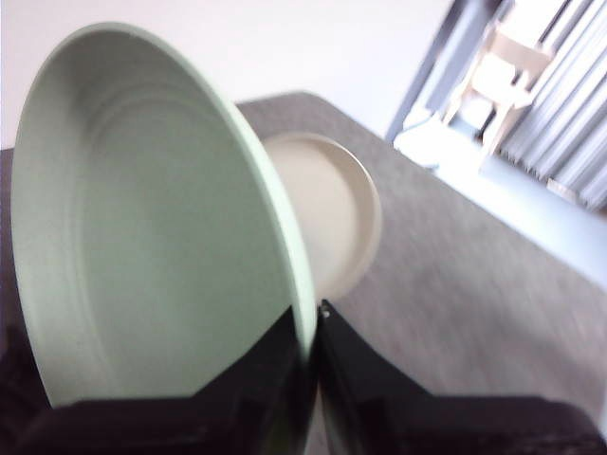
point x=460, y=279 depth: 67.1 cm
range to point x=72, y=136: 19.9 cm
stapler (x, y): stapler not found
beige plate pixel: x=327, y=218
